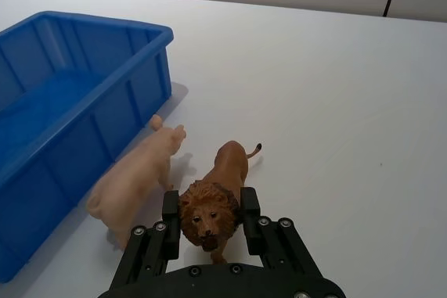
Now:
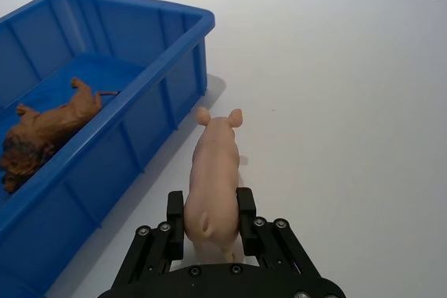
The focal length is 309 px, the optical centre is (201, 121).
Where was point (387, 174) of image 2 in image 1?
[316, 155]
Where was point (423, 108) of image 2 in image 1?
[350, 102]
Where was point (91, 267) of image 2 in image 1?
[68, 238]
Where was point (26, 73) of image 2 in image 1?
[11, 85]
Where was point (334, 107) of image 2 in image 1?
[278, 105]
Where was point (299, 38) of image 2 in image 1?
[253, 51]
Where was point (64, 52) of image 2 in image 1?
[46, 68]
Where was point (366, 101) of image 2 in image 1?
[305, 99]
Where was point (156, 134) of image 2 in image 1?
[125, 130]
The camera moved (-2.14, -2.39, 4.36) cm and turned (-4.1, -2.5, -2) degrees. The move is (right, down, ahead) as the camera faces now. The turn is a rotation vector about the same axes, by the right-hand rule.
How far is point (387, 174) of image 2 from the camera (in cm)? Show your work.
Match in image 1: (316, 155)
Lens distortion: small
Corrected for the turn = (316, 155) rotated by (4.1, 2.5, 2) degrees = (330, 137)
Parallax in x = 330 − 387 = -57 px
Pixels from centre = 330 − 201 = 129 px
Depth = (focal length × move right − pixels from centre × move ahead) / parallax = (309 × (-2.14) − 129 × 4.36) / (-57) = (-661.26 − 562.44) / (-57) = -1223.7 / (-57) = 21.5 cm
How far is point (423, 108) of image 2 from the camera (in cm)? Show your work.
Match in image 1: (350, 102)
Lens distortion: small
Corrected for the turn = (350, 102) rotated by (4.1, 2.5, 2) degrees = (369, 85)
Parallax in x = 369 − 423 = -54 px
Pixels from centre = 369 − 201 = 168 px
Depth = (focal length × move right − pixels from centre × move ahead) / parallax = (309 × (-2.14) − 168 × 4.36) / (-54) = (-661.26 − 732.48) / (-54) = -1393.74 / (-54) = 25.8 cm
